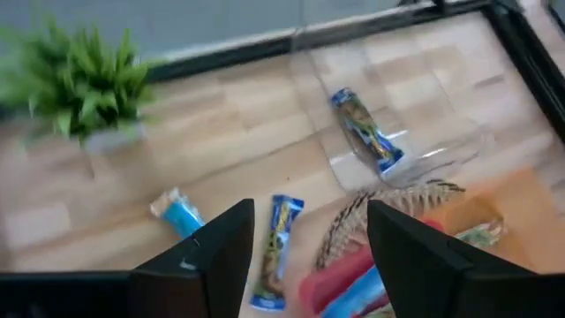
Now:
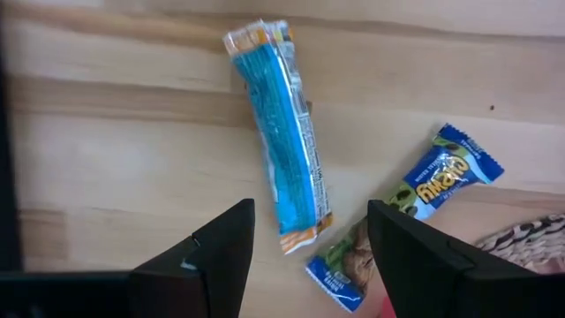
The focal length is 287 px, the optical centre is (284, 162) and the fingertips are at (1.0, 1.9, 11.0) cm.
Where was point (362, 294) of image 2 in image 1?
[284, 299]
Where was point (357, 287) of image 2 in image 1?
[280, 295]
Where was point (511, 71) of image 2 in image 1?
[286, 161]
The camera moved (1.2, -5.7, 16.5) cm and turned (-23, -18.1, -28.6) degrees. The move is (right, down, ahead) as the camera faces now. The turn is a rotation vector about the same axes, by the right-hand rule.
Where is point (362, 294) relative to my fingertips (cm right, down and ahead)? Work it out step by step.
In image 1: (284, 299)
Lens distortion: small
Without the rotation = (284, 299) rotated by (23, 18.1, 28.6) degrees = (336, 186)
Disparity in y = 186 − 294 = -108 px
Pixels from centre = 186 − 162 = 24 px
Depth = (focal length × move down − pixels from centre × move ahead) / disparity = (287 × (-5.7) − 24 × 16.5) / (-108) = (-1635.9 − 396) / (-108) = -2031.9 / (-108) = 18.8 cm
Right of the camera = (x − centre x) × depth / focal length = (362 − 284) × 18.8 / 287 = 5.1 cm
Down from the camera = (y − centre y) × depth / focal length = (294 − 162) × 18.8 / 287 = 8.6 cm
Offset = (right, down, depth) − fingertips = (5.1, 8.6, 18.8) − (1.0, 1.9, 11.0) = (4.1, 6.7, 7.8) cm
Between the fingers? no
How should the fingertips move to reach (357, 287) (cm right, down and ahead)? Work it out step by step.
In image 1: (280, 295)
Lens distortion: small
Without the rotation = (280, 295) rotated by (23, 18.1, 28.6) degrees = (334, 181)
Disparity in y = 181 − 287 = -106 px
Pixels from centre = 181 − 162 = 19 px
Depth = (focal length × move down − pixels from centre × move ahead) / disparity = (287 × (-5.7) − 19 × 16.5) / (-106) = (-1635.9 − 313.5) / (-106) = -1949.4 / (-106) = 18.4 cm
Right of the camera = (x − centre x) × depth / focal length = (357 − 284) × 18.4 / 287 = 4.7 cm
Down from the camera = (y − centre y) × depth / focal length = (287 − 162) × 18.4 / 287 = 8.0 cm
Offset = (right, down, depth) − fingertips = (4.7, 8.0, 18.4) − (1.0, 1.9, 11.0) = (3.7, 6.1, 7.4) cm
Between the fingers? no
